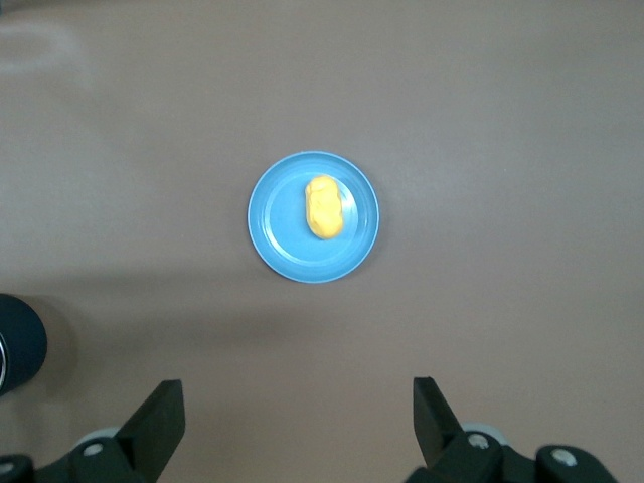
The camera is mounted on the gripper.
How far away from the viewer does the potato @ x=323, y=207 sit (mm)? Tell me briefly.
Maybe 551 millimetres.
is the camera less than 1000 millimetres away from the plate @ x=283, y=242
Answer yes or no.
yes
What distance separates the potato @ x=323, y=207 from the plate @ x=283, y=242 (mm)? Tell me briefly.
Close to 94 millimetres.
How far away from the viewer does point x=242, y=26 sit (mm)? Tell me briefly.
Looks like 594 millimetres.
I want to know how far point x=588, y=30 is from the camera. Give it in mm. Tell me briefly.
583 millimetres from the camera.
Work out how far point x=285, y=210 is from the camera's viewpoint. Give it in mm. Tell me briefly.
Looks like 601 millimetres.
